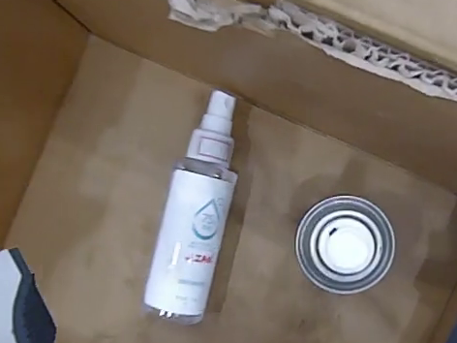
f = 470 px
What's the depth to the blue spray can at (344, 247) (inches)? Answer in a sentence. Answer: The range from the camera to the blue spray can at (344, 247) is 11 inches.
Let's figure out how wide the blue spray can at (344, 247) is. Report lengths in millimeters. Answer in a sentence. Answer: To grasp the blue spray can at (344, 247), the gripper must open about 60 millimeters.
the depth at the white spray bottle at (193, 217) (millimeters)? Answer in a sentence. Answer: From the viewpoint of this photo, the white spray bottle at (193, 217) is 277 millimeters away.
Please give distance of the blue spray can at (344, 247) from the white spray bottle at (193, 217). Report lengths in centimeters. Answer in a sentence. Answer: The blue spray can at (344, 247) and the white spray bottle at (193, 217) sit about 9 centimeters from each other.
